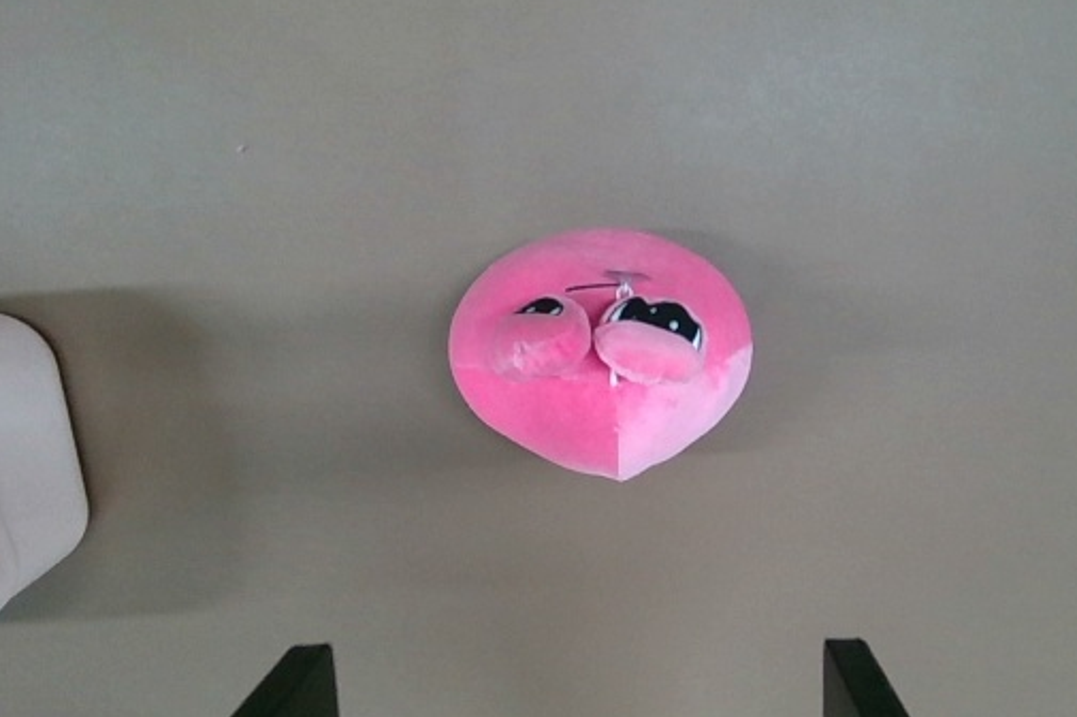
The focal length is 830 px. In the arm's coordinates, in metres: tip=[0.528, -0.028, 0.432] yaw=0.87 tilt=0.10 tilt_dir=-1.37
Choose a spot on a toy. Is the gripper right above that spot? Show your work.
Toy: at (604, 353)
Where the gripper would land: (641, 374)
Gap right in the image: about -0.019 m
Gap up in the image: about 0.010 m
Image right, in the arm's axes = (cos(yaw), sin(yaw)) = (cos(0.87), sin(0.87)) = (0.645, 0.764)
Image up, in the arm's axes = (-sin(yaw), cos(yaw)) = (-0.764, 0.645)
Move = gap right * image right + gap up * image up = -0.019 * (0.645, 0.764) + 0.010 * (-0.764, 0.645) = (-0.020, -0.008) m
Goal = tip + move = (0.528, -0.028) + (-0.020, -0.008) = (0.508, -0.036) m
Distance to move = sqrt((-0.020)^2 + (-0.008)^2) = 0.022 m
Lined up (within 0.02 m)? 0.022 >= 0.02, so no
